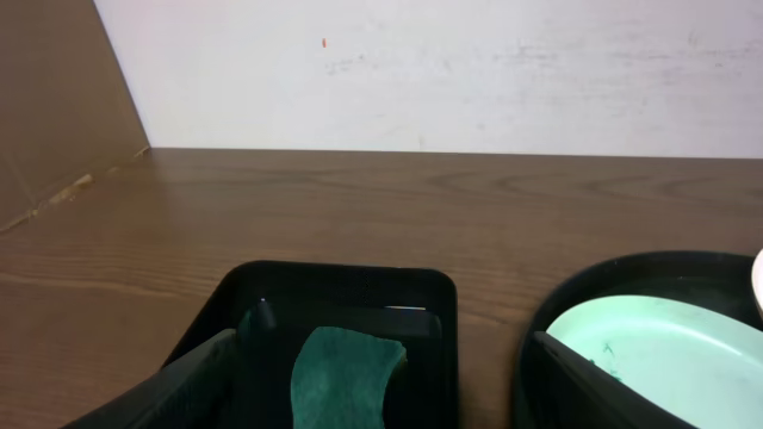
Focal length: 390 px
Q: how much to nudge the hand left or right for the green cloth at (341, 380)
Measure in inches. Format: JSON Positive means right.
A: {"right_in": -1.0}
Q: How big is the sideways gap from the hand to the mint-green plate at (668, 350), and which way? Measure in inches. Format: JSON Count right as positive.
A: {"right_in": 8.0}
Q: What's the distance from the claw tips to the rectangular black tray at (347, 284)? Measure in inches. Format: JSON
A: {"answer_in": 9.3}
